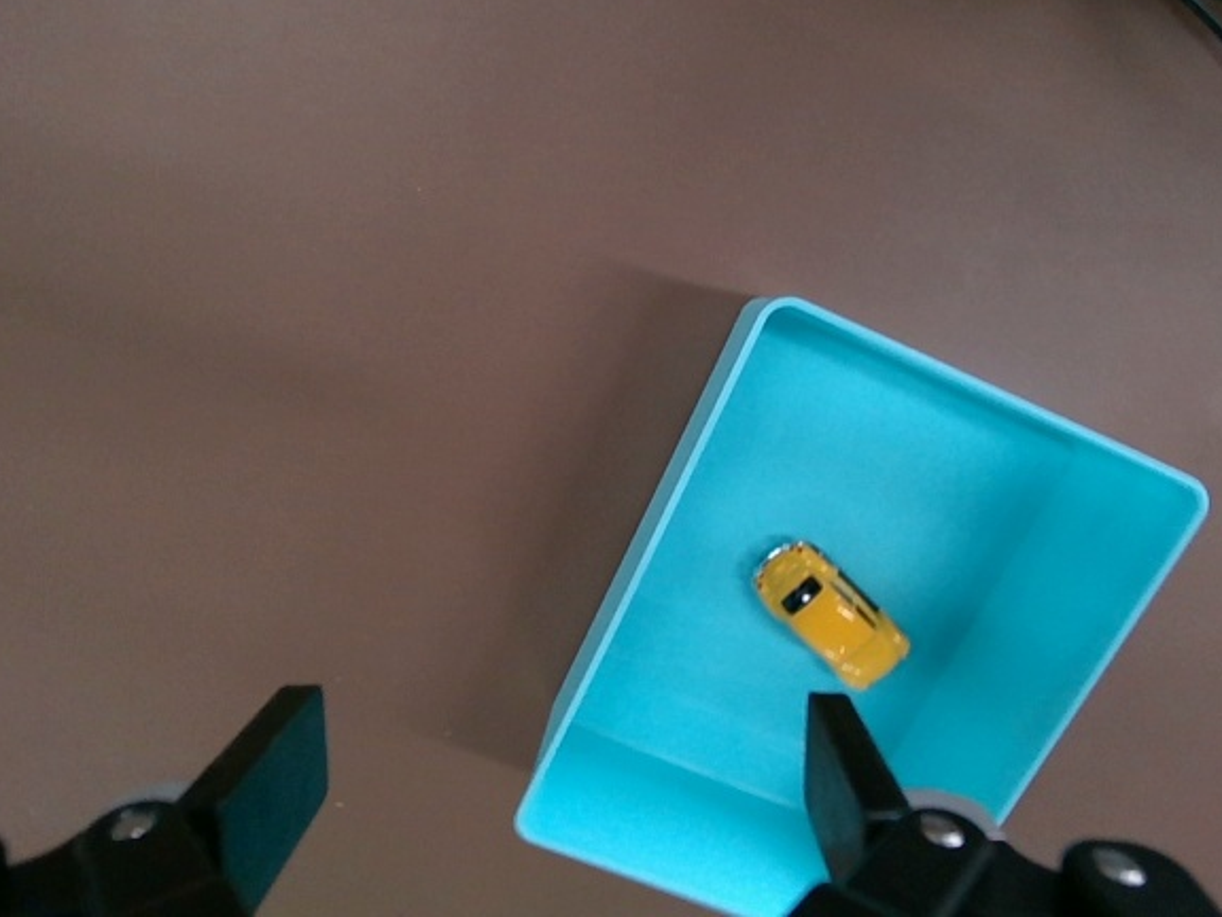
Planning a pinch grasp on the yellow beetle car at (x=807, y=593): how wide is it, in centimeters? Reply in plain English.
The true width of the yellow beetle car at (x=807, y=593) is 4.4 centimeters.
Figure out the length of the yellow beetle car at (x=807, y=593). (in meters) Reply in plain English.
From one end to the other, the yellow beetle car at (x=807, y=593) is roughly 0.100 meters.
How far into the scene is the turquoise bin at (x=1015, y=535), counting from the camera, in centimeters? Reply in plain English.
Along the camera's viewing axis, the turquoise bin at (x=1015, y=535) is 49.6 centimeters out.
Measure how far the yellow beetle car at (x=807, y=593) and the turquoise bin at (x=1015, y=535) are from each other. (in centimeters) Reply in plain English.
Between the yellow beetle car at (x=807, y=593) and the turquoise bin at (x=1015, y=535), the distance is 13.5 centimeters.
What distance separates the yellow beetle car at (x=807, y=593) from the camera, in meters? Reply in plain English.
The distance between the lens and the yellow beetle car at (x=807, y=593) is 0.477 meters.
